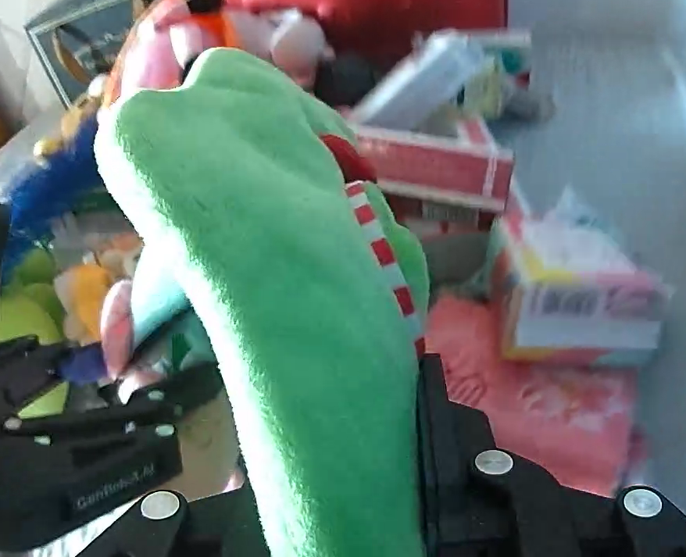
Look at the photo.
Estimate depth: the point at (227, 282). Use meters.
Answer: 0.073m.
Hey, which is nearer the camera, the point at (19, 70) or the point at (209, 413)?
Answer: The point at (209, 413).
How far apart, point to point, are the point at (227, 282) and the point at (19, 70) in meters?
Answer: 0.879m.
how far is the point at (373, 96) from the point at (86, 109) in real life
Use meters.
Answer: 0.300m.
depth from camera for the point at (107, 465)
Use meters.
Answer: 0.128m.
